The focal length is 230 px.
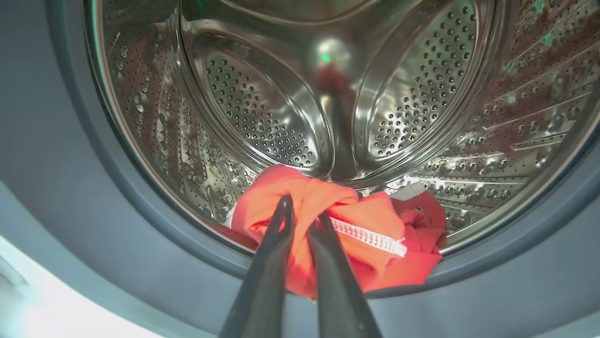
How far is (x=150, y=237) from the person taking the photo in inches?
6.68

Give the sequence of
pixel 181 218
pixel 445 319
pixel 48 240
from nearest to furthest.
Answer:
pixel 48 240, pixel 445 319, pixel 181 218

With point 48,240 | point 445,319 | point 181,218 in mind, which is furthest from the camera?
point 181,218

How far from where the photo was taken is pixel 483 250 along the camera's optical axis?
0.149 meters

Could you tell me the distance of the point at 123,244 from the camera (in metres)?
0.149

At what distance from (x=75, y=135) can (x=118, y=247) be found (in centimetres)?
7.6

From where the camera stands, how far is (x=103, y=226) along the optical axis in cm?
14.1

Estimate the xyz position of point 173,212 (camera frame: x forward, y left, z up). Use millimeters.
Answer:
(193, 110, -27)

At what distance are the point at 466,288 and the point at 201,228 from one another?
0.657ft

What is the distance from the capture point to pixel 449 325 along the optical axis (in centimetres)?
14.1

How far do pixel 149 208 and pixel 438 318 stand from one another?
0.225 m

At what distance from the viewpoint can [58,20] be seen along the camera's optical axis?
0.116 m

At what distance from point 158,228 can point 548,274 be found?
10.07 inches

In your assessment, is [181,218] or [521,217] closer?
[521,217]

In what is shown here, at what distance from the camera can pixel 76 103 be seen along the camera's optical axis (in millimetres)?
136

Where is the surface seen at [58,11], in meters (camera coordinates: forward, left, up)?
(0.114, 0.135, 0.095)

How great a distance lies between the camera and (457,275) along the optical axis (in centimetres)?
15.4

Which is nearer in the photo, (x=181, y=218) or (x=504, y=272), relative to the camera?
(x=504, y=272)

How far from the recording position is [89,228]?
13.2 centimetres

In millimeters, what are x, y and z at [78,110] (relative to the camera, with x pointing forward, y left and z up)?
(137, 142, 45)

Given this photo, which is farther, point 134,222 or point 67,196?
point 134,222

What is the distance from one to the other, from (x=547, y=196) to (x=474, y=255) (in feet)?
0.183
